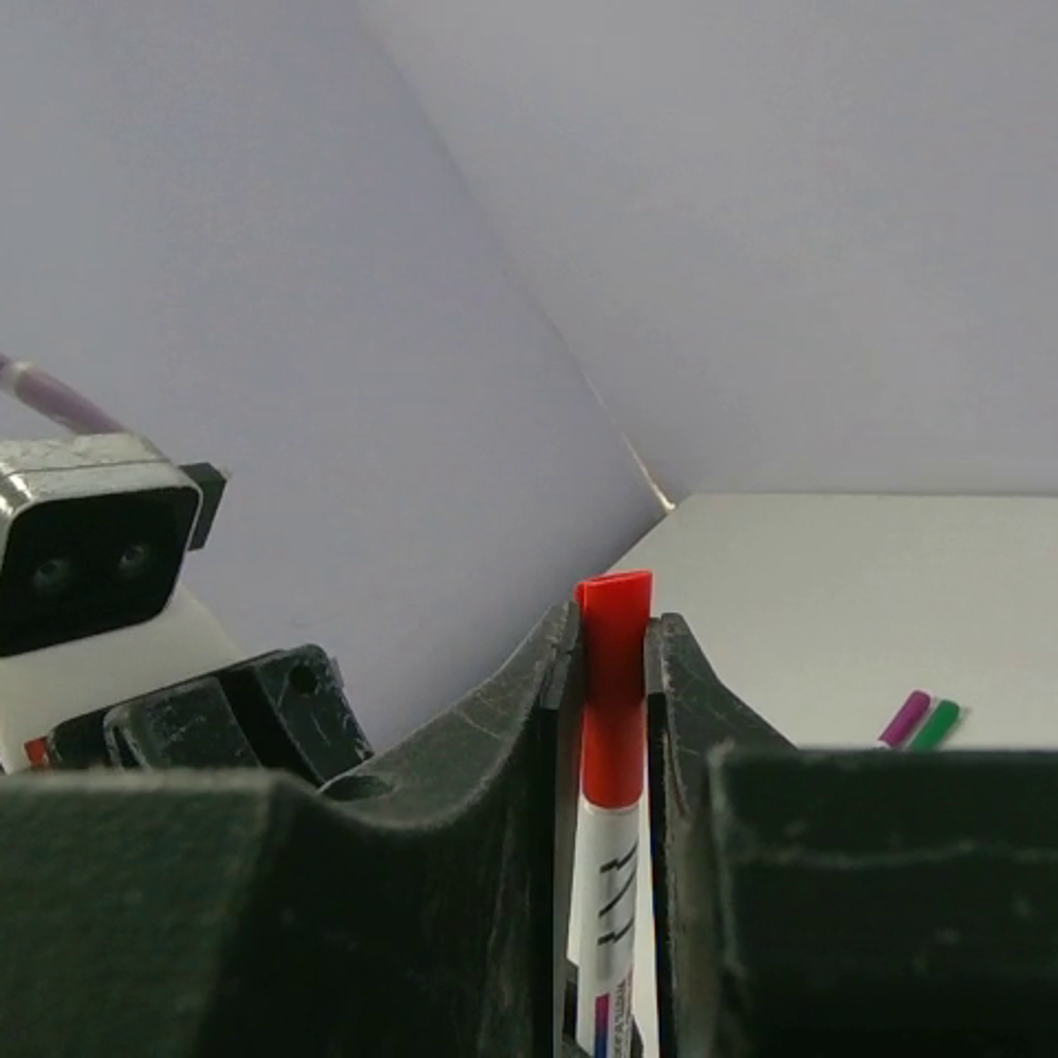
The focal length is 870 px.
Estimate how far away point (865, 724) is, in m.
0.528
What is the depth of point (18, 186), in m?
0.636
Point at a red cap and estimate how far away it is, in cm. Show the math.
Location: (611, 600)
Opposite edges: (613, 574), (613, 807)
Apparent size = 807 - 574 = 233 px
Physical size ≈ 4.1 cm
Depth = focal length · physical size / apparent size = 870 · 4.1 / 233 = 15.3 cm
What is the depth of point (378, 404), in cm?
81.0
